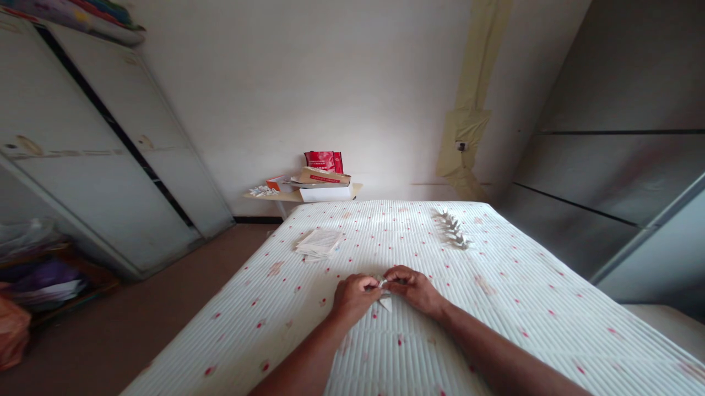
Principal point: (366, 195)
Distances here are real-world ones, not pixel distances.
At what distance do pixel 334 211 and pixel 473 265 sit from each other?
20.49 inches

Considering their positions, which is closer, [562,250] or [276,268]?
[276,268]

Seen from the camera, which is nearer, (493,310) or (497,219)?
(493,310)

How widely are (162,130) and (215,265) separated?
1.534 meters

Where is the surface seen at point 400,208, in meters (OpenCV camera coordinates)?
(0.144, 0.074, 0.731)

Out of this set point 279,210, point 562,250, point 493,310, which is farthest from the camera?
point 279,210

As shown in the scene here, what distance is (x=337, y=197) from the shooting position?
1025 mm

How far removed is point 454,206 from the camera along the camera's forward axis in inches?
28.59

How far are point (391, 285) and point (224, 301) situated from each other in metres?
0.352

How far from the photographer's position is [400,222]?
2.085 ft

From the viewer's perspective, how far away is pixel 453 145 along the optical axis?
1.230m

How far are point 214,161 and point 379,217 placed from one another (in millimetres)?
1673

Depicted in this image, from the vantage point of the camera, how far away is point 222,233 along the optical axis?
1.727m

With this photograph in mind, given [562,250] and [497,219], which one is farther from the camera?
[562,250]

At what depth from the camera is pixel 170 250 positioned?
49.69 inches

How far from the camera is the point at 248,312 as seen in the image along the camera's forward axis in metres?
0.338

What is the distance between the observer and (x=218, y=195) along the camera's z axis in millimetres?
1645

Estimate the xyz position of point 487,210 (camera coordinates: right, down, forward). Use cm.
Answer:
(48.4, 8.1, 69.1)

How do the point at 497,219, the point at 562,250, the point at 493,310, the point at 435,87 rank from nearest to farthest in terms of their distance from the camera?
the point at 493,310
the point at 497,219
the point at 562,250
the point at 435,87

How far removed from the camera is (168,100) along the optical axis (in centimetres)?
120.5

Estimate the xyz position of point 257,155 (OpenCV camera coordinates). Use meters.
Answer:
(-0.902, -0.446, 1.439)

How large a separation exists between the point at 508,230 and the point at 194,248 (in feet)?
7.066

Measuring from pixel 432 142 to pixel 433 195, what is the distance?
554 mm
